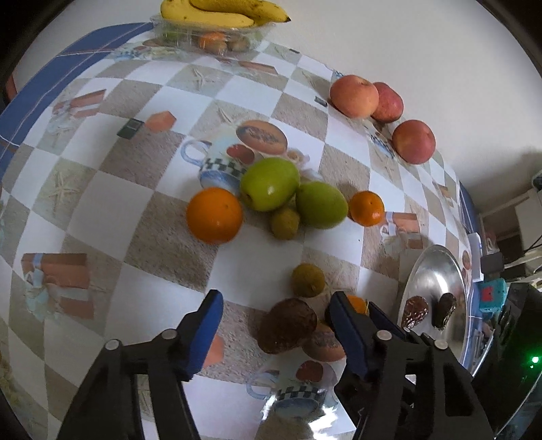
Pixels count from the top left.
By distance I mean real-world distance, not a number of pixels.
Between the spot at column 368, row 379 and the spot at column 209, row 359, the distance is 11.0 centimetres.
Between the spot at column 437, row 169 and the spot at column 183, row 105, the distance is 49.7 centimetres.
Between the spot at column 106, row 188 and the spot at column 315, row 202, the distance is 17.3 centimetres.
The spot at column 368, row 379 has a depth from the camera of 6.2 centimetres.
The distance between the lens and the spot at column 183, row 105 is 16.9 centimetres.
